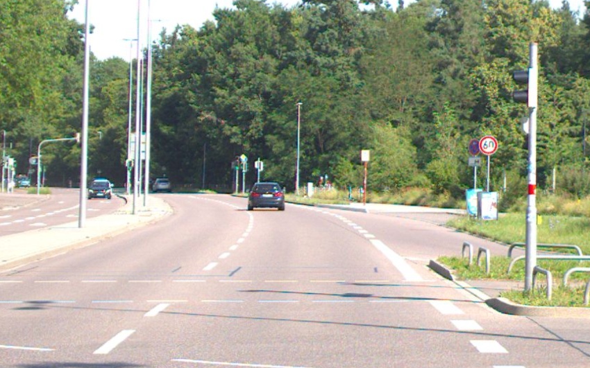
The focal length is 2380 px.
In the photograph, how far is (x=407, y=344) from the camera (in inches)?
857

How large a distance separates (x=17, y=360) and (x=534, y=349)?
4.66 meters

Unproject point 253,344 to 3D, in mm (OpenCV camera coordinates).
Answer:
(-376, 1455, 21692)

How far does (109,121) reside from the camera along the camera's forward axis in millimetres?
69967

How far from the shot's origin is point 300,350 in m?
20.9

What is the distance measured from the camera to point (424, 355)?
20375 mm

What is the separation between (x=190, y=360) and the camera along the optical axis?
19760 mm

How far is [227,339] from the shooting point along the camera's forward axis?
2248cm

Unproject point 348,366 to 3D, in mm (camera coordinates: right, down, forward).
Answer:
(432, 1474, 19332)

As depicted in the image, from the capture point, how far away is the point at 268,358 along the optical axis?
2003cm

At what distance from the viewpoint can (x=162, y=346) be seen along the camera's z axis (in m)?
21.3

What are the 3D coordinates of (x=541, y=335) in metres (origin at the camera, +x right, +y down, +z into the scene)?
(2.39, 1.46, 23.03)

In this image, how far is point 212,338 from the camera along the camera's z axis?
73.8 feet
